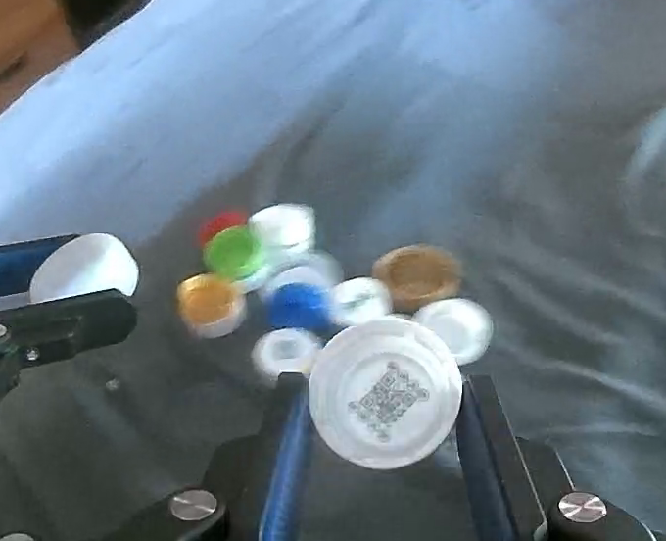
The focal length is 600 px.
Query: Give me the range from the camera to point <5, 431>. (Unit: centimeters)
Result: I'd say 29.2 centimeters.
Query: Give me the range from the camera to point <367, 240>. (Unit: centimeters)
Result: I'd say 34.5 centimeters.
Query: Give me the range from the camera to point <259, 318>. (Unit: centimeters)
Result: I'd say 31.5 centimeters.
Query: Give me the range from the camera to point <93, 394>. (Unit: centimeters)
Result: I'd say 29.7 centimeters.
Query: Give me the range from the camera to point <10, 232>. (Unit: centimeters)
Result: I'd say 39.9 centimeters.
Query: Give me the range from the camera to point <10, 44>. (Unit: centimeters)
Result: I'd say 101.8 centimeters.
